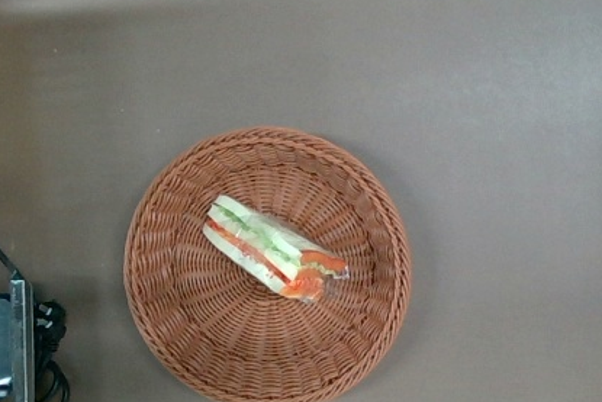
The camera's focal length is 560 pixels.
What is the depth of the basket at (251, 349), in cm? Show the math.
Real span ≈ 29.0 cm
Opposite edges: (125, 269), (409, 269)
Apparent span = 409 - 125 = 284 px
Depth = focal length × real span / apparent span = 560 × 29.0 / 284 = 57.2 cm
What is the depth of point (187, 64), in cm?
59.7
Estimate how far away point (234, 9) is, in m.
0.59
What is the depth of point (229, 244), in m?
0.55
